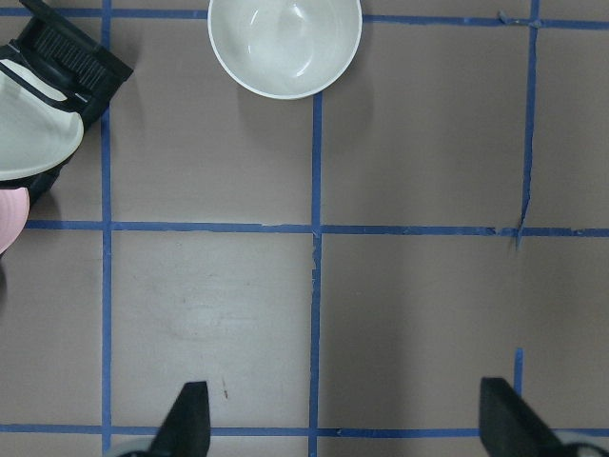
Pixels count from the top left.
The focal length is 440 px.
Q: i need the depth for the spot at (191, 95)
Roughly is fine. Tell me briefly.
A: Close to 497 mm.
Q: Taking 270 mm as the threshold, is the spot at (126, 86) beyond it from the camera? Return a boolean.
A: true
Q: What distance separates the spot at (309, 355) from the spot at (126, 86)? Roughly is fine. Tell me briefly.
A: Best guess: 371 mm.
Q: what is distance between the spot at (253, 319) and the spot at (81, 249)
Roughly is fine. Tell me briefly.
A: Looks like 212 mm.
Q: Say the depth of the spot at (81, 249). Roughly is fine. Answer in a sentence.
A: It's 503 mm away.
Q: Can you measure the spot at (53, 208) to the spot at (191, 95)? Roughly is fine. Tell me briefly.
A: Best guess: 203 mm.
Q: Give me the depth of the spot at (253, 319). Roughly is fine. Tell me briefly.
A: Approximately 511 mm.
